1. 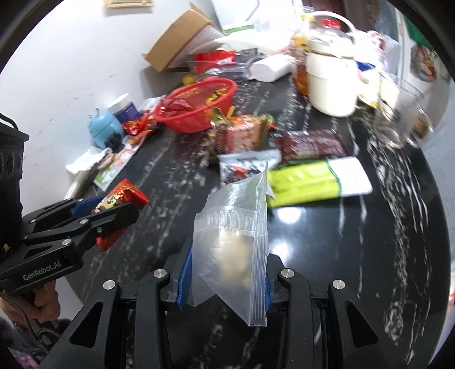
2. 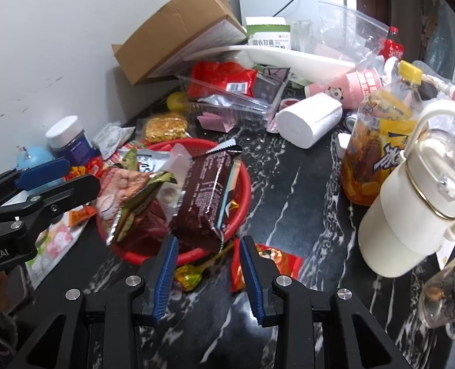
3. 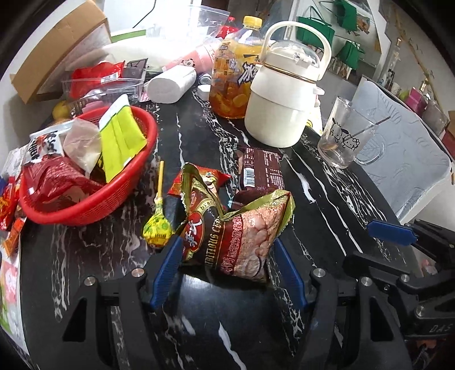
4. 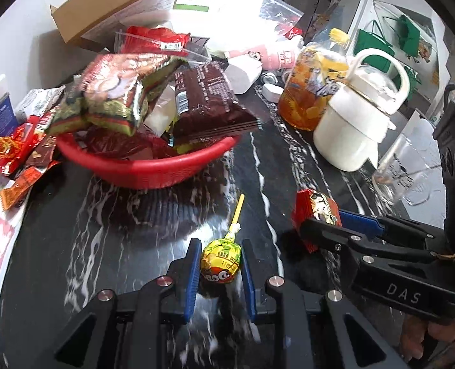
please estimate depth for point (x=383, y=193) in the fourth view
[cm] 26cm from the camera.
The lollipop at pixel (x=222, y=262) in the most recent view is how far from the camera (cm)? The lollipop at pixel (x=222, y=262) in the most recent view sits about 10cm away.
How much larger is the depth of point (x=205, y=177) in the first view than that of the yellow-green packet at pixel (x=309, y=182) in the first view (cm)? by 6cm
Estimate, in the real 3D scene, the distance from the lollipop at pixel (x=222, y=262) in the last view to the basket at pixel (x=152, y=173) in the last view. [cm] Estimated: 6cm.
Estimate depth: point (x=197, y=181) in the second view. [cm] About 19cm.
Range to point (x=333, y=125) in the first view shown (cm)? Maybe 24cm.
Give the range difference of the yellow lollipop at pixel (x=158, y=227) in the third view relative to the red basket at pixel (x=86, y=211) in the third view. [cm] by 4cm
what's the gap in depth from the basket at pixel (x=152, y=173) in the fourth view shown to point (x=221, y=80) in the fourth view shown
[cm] Roughly 4cm farther from the camera.
